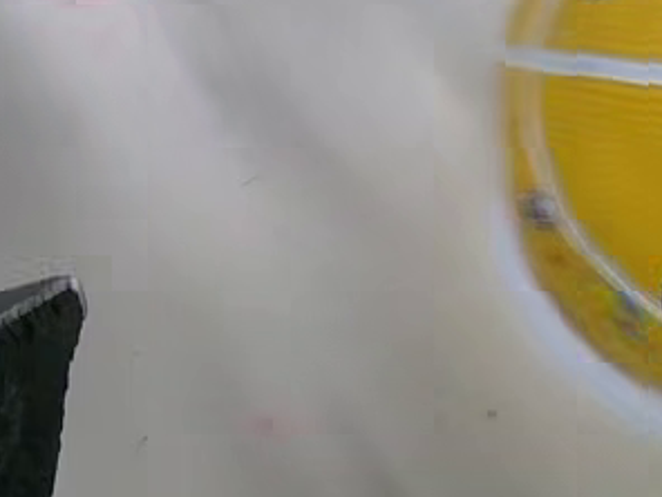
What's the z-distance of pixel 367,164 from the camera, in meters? That's 0.293 m.
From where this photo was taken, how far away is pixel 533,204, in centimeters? Pixel 533,204 sits about 22.8 cm away.
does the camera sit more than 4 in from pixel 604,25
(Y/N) Y
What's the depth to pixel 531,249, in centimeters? I'd estimate 23.6 cm.
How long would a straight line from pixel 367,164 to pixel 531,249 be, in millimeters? Straight line: 75 mm.
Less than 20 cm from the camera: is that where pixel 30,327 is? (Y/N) Y
